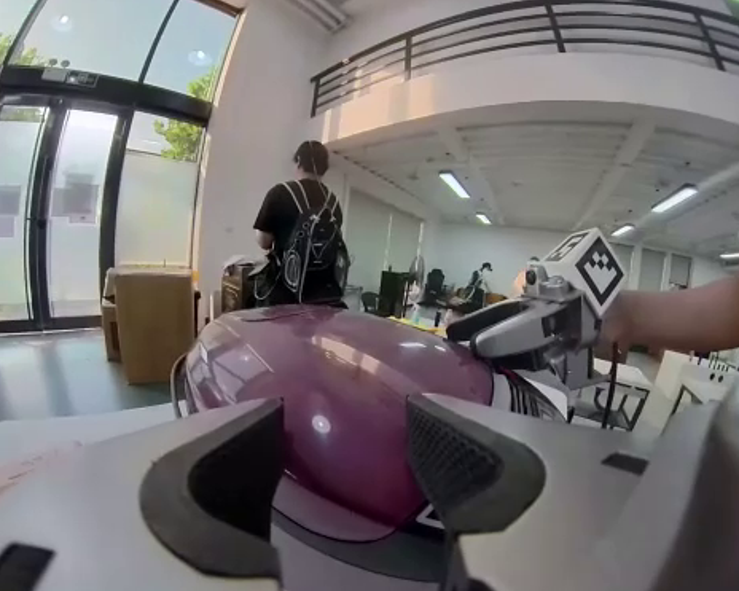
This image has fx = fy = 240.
Measured from the camera, the farther of the spot at (457, 262) and the spot at (274, 136) is the spot at (457, 262).
Measured from the camera, the farther of the spot at (381, 69) and the spot at (502, 96) is the spot at (381, 69).
Measured from the camera, the farther of the spot at (457, 82) and the spot at (531, 231) is the spot at (531, 231).
Relative to the camera, the spot at (391, 62) sits at a depth of 2.09 m.
Straight-line distance, the spot at (457, 82) to the spot at (531, 231): 5.00 m.
The direct distance between the spot at (274, 136) and the spot at (391, 62) works out to 1.76 m.
The spot at (381, 69) and the spot at (502, 96) are 1.61 m apart.
